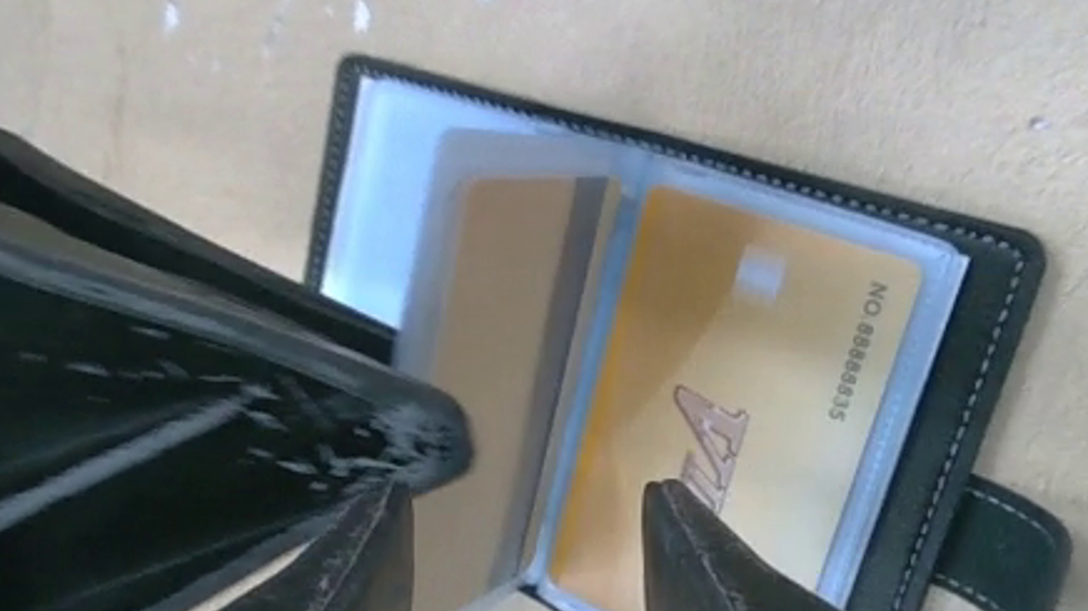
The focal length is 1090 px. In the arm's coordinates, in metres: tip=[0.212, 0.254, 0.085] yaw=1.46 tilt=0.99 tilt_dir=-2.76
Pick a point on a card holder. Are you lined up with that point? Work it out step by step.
Card holder: pixel (697, 317)
Where the gripper would land, going straight down: (751, 449)
Error right in the picture: about -0.011 m
Error up in the picture: about 0.026 m
Picture right, in the arm's axes = (cos(yaw), sin(yaw)) = (cos(1.46), sin(1.46)) = (0.111, 0.994)
Picture up, in the arm's axes = (-sin(yaw), cos(yaw)) = (-0.994, 0.111)
Move = error right * picture right + error up * picture up = -0.011 * (0.111, 0.994) + 0.026 * (-0.994, 0.111) = (-0.027, -0.008) m
Target = tip + move = (0.212, 0.254) + (-0.027, -0.008) = (0.185, 0.246) m
Length of the move = sqrt((-0.027)^2 + (-0.008)^2) = 0.028 m
Lined up (within 0.02 m)? 0.028 >= 0.02, so no
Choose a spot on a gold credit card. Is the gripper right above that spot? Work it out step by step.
Gold credit card: pixel (762, 305)
Where the gripper would land, going straight down: (751, 449)
Error right in the picture: about 0.003 m
Error up in the picture: about 0.028 m
Picture right, in the arm's axes = (cos(yaw), sin(yaw)) = (cos(1.46), sin(1.46)) = (0.111, 0.994)
Picture up, in the arm's axes = (-sin(yaw), cos(yaw)) = (-0.994, 0.111)
Move = error right * picture right + error up * picture up = 0.003 * (0.111, 0.994) + 0.028 * (-0.994, 0.111) = (-0.027, 0.006) m
Target = tip + move = (0.212, 0.254) + (-0.027, 0.006) = (0.185, 0.260) m
Length of the move = sqrt((-0.027)^2 + 0.006^2) = 0.028 m
Lined up (within 0.02 m)? 0.028 >= 0.02, so no
